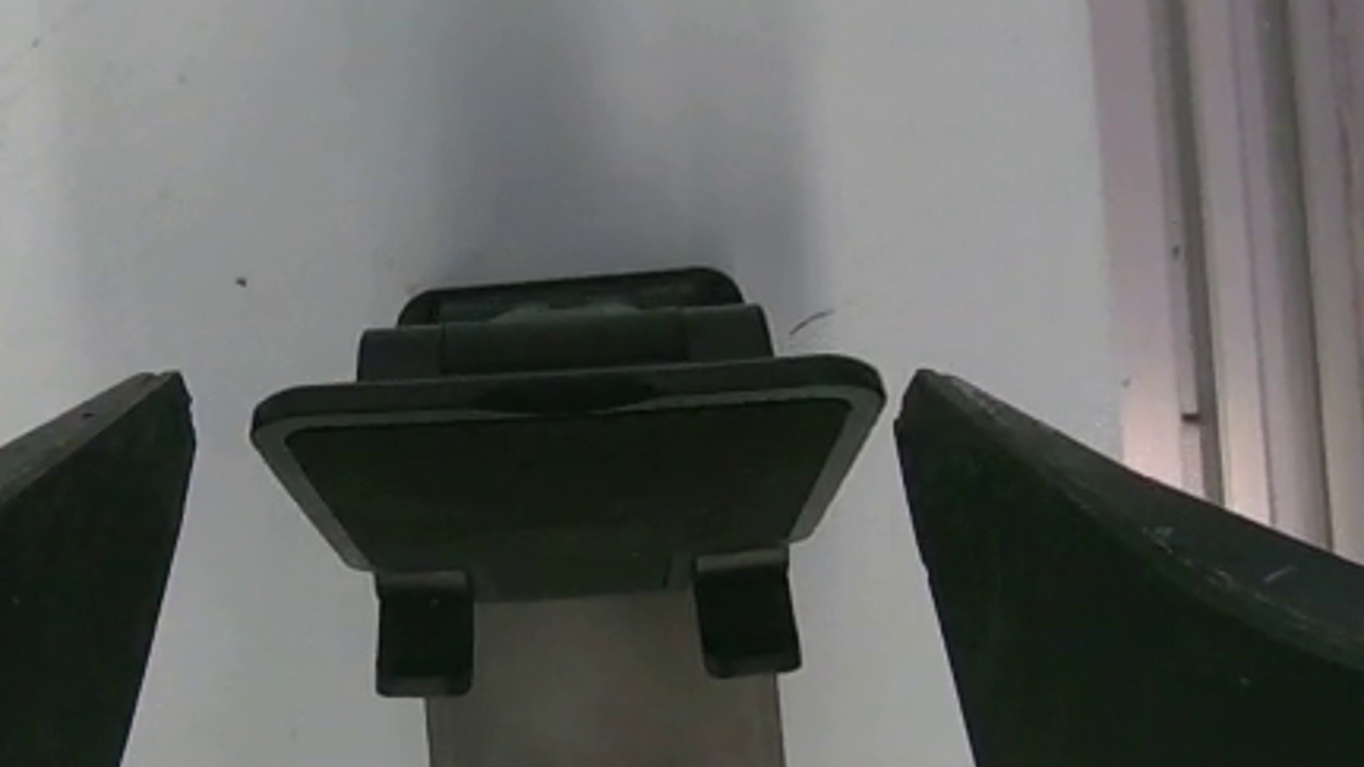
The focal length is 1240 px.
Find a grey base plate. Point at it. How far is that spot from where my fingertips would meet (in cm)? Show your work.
Where the fingertips would meet: at (540, 398), depth ≈ 14.9 cm
Grey base plate: at (595, 740), depth ≈ 24.3 cm
Forward = object depth − fingertip depth = 24.3 − 14.9 = 9.4 cm
Right of the fingertips ≈ 1.0 cm
Down from the fingertips ≈ 7.8 cm
Distance = √(forward² + right² + down²) = √(9.4² + 1.0² + 7.8²) = 12.3 cm
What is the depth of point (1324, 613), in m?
0.08
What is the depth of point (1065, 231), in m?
0.25
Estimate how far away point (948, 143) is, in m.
0.25
